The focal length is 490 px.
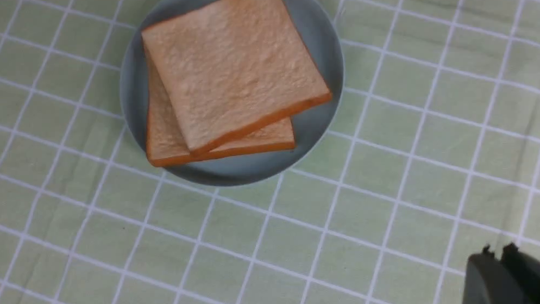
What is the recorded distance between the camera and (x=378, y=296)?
371 mm

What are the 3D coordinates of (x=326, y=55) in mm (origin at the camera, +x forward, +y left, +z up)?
(414, -48, 81)

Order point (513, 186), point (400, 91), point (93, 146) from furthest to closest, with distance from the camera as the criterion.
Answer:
point (93, 146), point (400, 91), point (513, 186)

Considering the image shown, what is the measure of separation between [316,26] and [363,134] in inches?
3.92

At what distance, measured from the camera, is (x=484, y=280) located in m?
0.09

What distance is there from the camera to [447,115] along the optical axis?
15.53 inches

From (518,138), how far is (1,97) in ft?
1.47

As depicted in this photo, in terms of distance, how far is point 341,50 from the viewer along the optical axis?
0.40 metres

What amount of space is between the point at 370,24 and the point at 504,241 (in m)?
0.21

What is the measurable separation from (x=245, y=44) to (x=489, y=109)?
7.97 inches

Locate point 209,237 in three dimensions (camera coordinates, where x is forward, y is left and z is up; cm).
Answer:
(40.3, 4.9, -7.0)

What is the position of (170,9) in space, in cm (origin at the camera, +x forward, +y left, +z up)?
(44.0, 8.5, 12.3)

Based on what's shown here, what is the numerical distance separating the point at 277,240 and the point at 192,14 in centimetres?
19.5

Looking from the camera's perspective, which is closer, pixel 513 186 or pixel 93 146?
pixel 513 186

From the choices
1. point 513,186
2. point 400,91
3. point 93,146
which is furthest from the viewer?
point 93,146

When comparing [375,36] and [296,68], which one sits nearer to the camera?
[296,68]

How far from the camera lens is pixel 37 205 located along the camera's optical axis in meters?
0.43

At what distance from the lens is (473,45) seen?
0.40 meters

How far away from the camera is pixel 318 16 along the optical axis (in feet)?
1.36

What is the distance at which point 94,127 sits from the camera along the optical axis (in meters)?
0.44

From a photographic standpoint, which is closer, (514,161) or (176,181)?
(514,161)

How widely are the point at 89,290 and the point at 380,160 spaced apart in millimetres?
259

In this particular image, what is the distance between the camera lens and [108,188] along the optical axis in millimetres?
427
